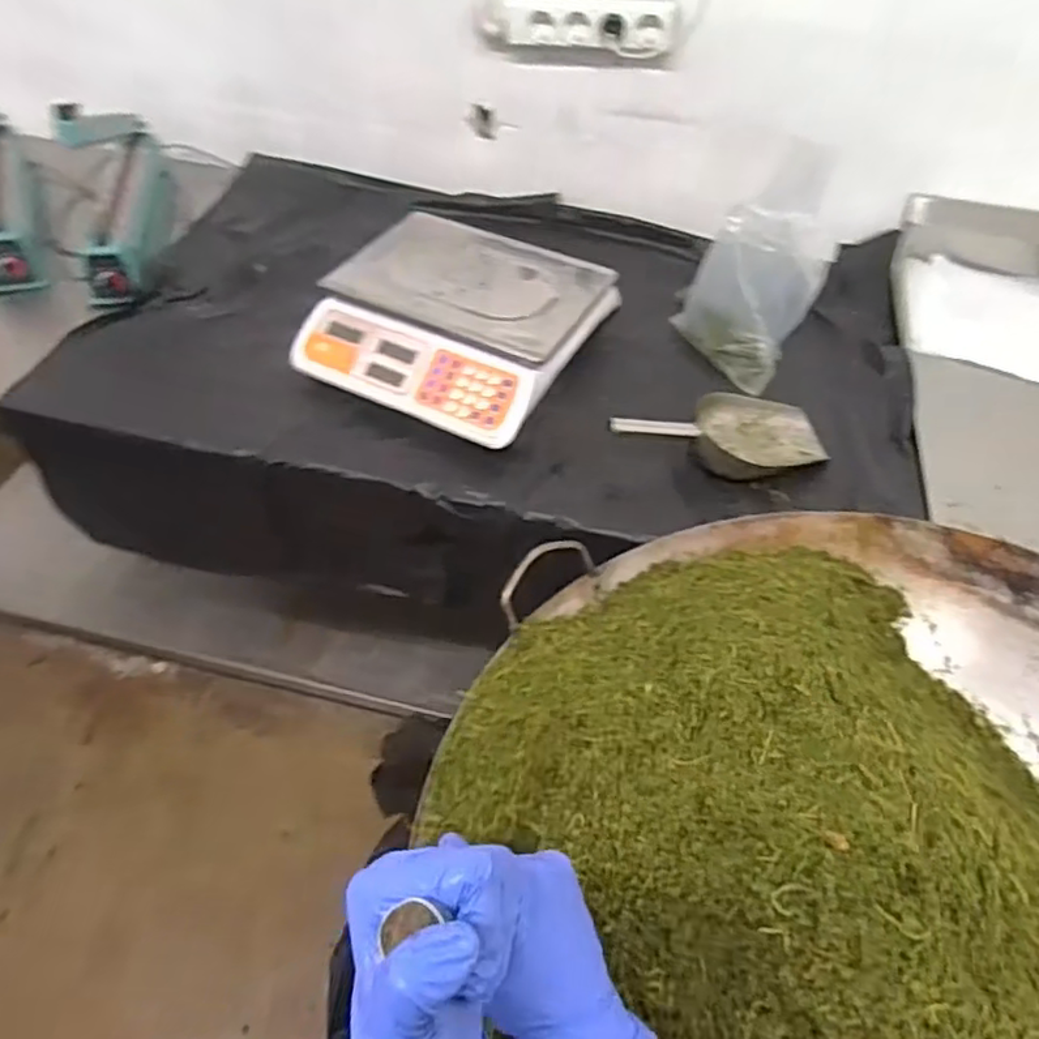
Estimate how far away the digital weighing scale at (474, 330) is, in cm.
101.7
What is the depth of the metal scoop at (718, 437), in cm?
93.3
